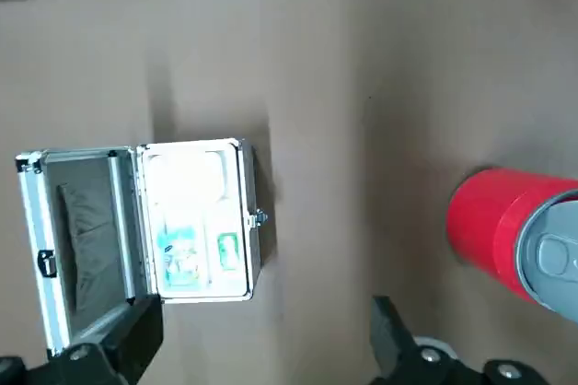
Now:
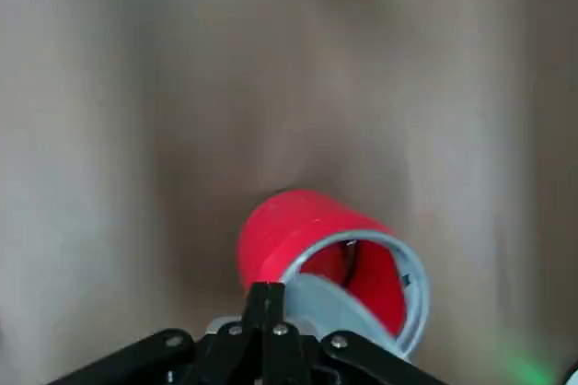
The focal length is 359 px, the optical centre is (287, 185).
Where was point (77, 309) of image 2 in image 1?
[327, 245]
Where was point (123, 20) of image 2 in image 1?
[395, 37]
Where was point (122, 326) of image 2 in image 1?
[355, 264]
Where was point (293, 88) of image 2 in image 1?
[516, 95]
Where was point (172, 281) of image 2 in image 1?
[396, 236]
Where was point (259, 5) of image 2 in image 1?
[498, 27]
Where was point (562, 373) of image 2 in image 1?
out of view
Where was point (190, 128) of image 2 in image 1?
[429, 120]
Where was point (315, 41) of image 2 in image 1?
[541, 57]
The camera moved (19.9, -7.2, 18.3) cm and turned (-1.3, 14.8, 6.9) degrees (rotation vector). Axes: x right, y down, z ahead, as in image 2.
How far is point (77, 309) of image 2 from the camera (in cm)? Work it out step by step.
In image 1: (327, 245)
Lens distortion: small
Without the rotation = (327, 245) rotated by (1.3, -14.8, -6.9) degrees = (240, 237)
Parallax in x = 240 - 77 = 163 px
Pixels from centre = 240 - 287 = -47 px
Depth = (focal length * move right - pixels from centre * move ahead) / parallax = (359 * 19.9 - (-47) * 18.3) / 163 = (7144.1 - (-860.1)) / 163 = 8004.2 / 163 = 49.1 cm
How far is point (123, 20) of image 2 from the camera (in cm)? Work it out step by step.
In image 1: (395, 37)
Lens distortion: small
Without the rotation = (395, 37) rotated by (1.3, -14.8, -6.9) degrees = (282, 27)
Parallax in x = 282 - 123 = 159 px
Pixels from centre = 282 - 287 = -5 px
Depth = (focal length * move right - pixels from centre * move ahead) / parallax = (359 * 19.9 - (-5) * 18.3) / 159 = (7144.1 - (-91.5)) / 159 = 7235.6 / 159 = 45.5 cm
